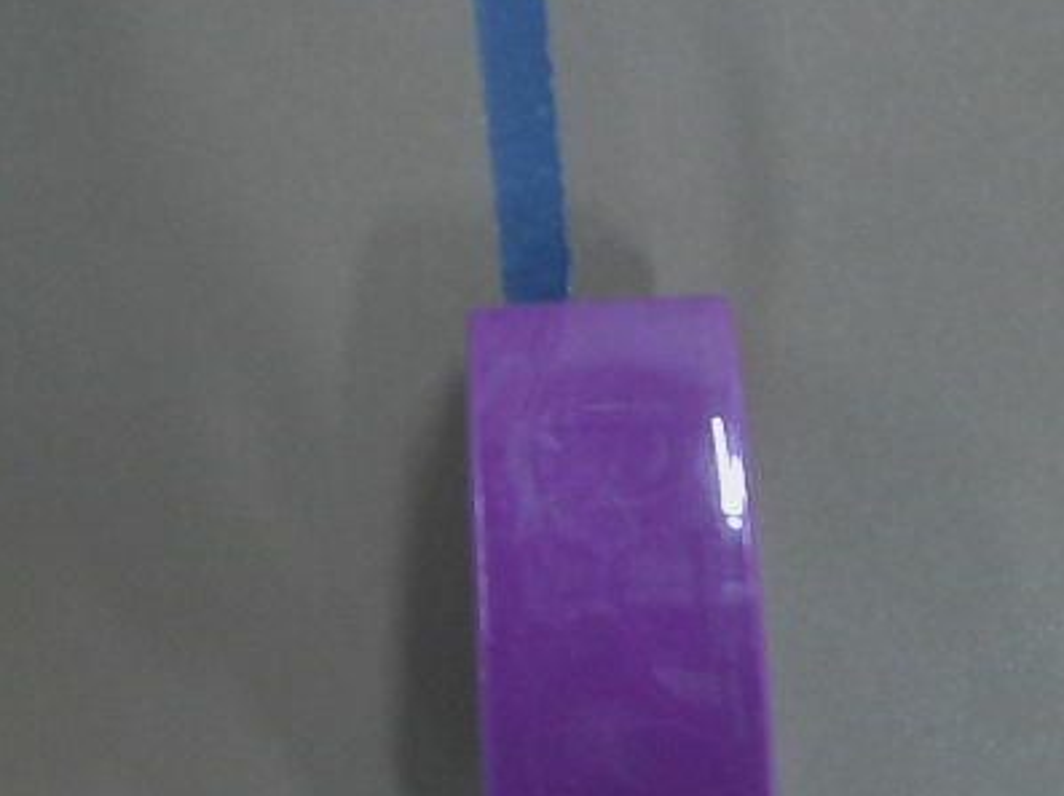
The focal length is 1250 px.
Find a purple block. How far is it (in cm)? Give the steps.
Pixel: (623, 684)
Opposite edges: (483, 689), (765, 676)
Size in pixels = √((765 - 483)² + (689 - 676)²) = 282 px
Physical size ≈ 3.4 cm
Distance = focal length · physical size / size in pixels = 1250 · 3.4 / 282 = 15.1 cm
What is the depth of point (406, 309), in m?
0.176
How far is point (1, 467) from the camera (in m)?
0.177
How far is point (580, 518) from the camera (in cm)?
15.0
